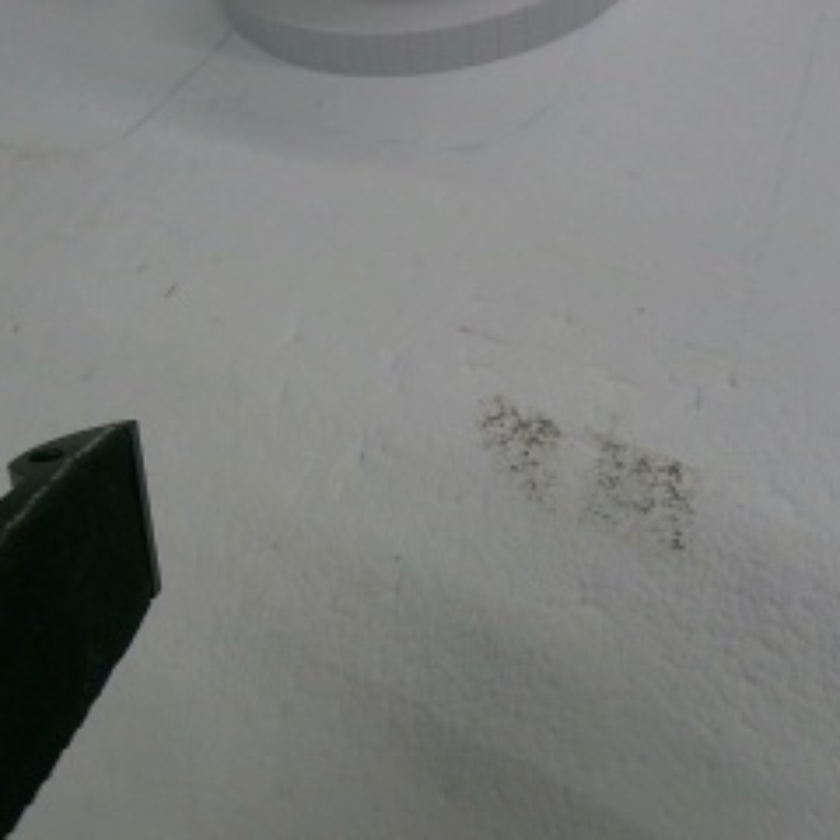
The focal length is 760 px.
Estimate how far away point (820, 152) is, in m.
0.21
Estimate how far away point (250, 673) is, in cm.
15.1
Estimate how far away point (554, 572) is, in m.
0.15
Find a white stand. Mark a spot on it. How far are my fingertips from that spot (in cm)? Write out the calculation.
Where the fingertips would meet: at (489, 477), depth ≈ 11.2 cm
White stand: at (344, 36), depth ≈ 25.3 cm
Ahead = object depth − fingertip depth = 25.3 − 11.2 = 14.1 cm
Right of the fingertips ≈ -3.7 cm
Down from the fingertips ≈ -13.7 cm
Distance = √(ahead² + right² + down²) = √(14.1² + (-3.7)² + (-13.7)²) = 20.0 cm
